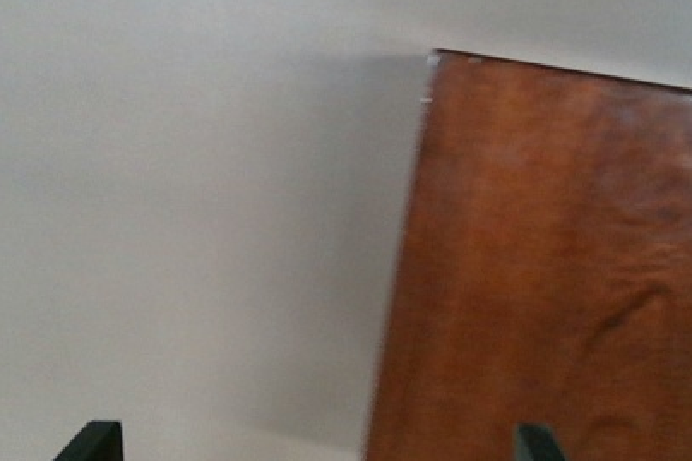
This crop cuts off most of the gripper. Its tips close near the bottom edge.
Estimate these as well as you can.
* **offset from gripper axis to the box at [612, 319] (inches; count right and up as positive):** [6, -1]
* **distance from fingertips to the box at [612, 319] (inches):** 11
